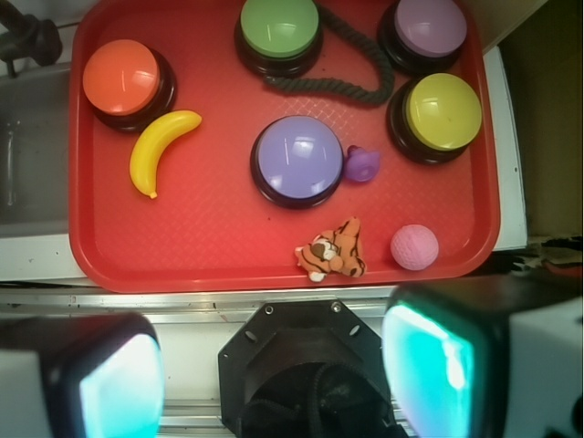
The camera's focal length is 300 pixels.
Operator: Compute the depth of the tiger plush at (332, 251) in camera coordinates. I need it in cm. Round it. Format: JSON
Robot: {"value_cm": 29}
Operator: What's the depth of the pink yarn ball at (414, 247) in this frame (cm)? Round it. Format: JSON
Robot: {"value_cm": 28}
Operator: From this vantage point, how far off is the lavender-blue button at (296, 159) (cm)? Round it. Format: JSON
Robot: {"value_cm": 28}
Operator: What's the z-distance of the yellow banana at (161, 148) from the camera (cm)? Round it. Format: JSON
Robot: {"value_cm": 30}
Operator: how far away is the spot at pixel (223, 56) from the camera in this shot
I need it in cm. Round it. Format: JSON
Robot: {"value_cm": 32}
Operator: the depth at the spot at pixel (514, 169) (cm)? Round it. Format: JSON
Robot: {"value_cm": 32}
